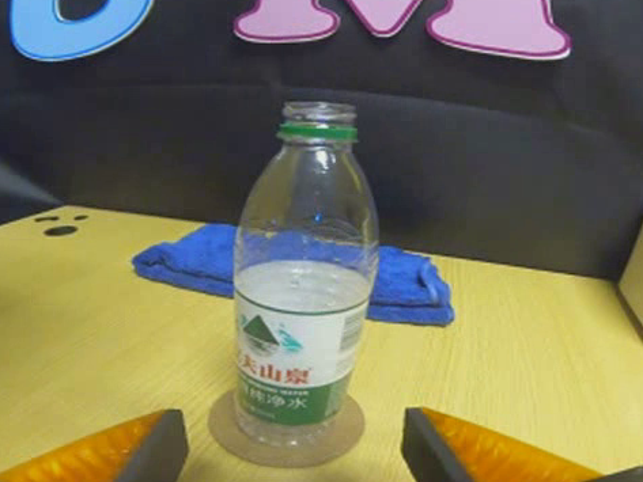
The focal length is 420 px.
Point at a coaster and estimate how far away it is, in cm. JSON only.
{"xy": [283, 456], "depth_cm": 21.0}
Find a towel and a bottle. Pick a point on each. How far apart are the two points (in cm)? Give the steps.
Towel: at (186, 262), depth ≈ 42.9 cm
Bottle: at (307, 228), depth ≈ 16.6 cm
Difference across the image ≈ 11.9 cm
Depth difference = 42.9 - 16.6 = 26.3 cm
Straight-line distance = √(difference across the image² + depth difference²) = √(11.9² + 26.3²) = 28.9 cm
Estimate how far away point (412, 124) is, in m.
0.441
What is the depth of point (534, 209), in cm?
45.6
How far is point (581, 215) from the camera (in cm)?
43.3
